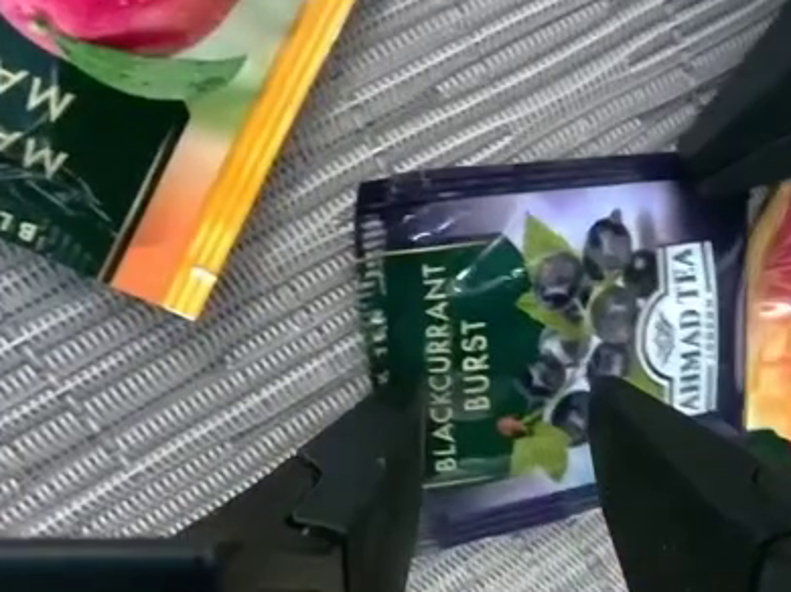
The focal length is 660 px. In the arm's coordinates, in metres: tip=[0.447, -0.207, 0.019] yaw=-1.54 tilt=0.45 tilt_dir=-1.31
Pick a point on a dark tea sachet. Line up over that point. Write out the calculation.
Dark tea sachet: pixel (548, 268)
Spot straight below the gripper: (505, 398)
Error right in the image ~ 0.009 m
Error up in the image ~ 0.022 m
Image right, in the arm's axes = (cos(yaw), sin(yaw)) = (cos(-1.54), sin(-1.54)) = (0.031, -1.000)
Image up, in the arm's axes = (-sin(yaw), cos(yaw)) = (1.000, 0.031)
Move = error right * image right + error up * image up = 0.009 * (0.031, -1.000) + 0.022 * (1.000, 0.031) = (0.022, -0.008) m
New position = tip + move = (0.447, -0.207) + (0.022, -0.008) = (0.469, -0.215) m
Distance to move = sqrt(0.022**2 + (-0.008)**2) = 0.023 m
Lined up already (within 0.02 m)? 0.023 >= 0.02, so no
